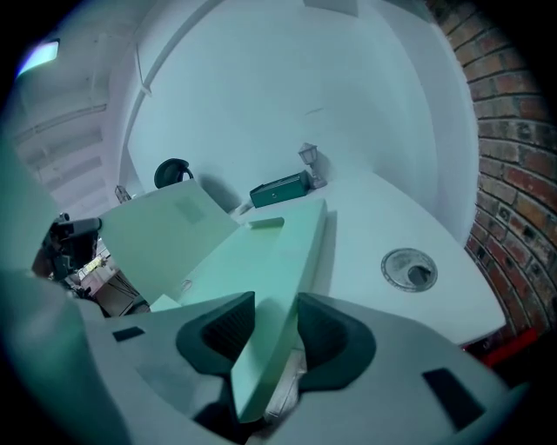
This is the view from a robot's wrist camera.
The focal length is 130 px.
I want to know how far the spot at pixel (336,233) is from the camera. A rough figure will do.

Roughly 22 cm.

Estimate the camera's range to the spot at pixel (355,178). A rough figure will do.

It's about 46 cm away.

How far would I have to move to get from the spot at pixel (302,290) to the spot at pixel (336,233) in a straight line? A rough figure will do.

I'd say 14 cm.

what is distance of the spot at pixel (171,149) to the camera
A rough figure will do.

Somewhere near 76 cm.

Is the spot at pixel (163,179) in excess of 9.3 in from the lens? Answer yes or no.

yes

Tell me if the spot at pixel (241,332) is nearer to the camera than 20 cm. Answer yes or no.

yes

